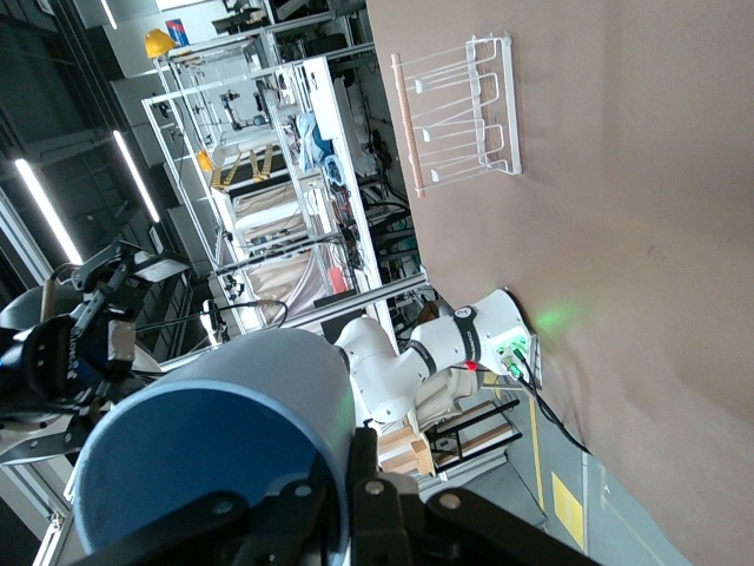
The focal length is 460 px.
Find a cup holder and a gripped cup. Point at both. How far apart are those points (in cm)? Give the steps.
Cup holder: pixel (460, 112), depth ≈ 101.5 cm
Gripped cup: pixel (213, 442), depth ≈ 18.4 cm
Difference in the image plane ≈ 51.1 cm
Depth difference = 101.5 - 18.4 = 83.1 cm
Total distance = sqrt(difference in the image plane^2 + depth difference^2) = sqrt(51.1^2 + 83.1^2) = 97.6 cm
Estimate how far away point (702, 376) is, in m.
0.585
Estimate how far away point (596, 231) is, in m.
0.699
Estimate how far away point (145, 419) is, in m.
0.156
